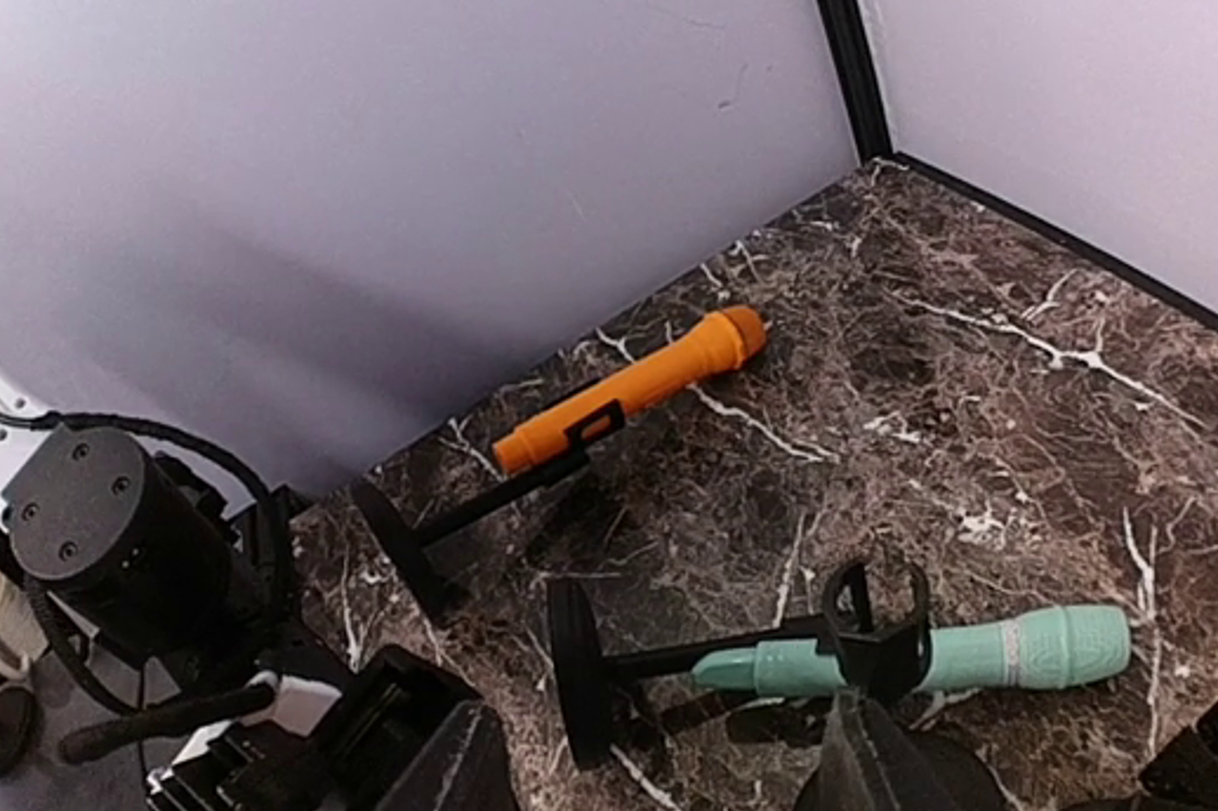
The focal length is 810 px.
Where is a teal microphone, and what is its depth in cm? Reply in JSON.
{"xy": [1054, 647], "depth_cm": 35.3}
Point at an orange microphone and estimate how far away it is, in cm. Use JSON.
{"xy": [724, 340], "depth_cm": 62.4}
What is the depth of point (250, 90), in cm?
57.1
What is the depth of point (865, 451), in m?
0.55
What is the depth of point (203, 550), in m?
0.23
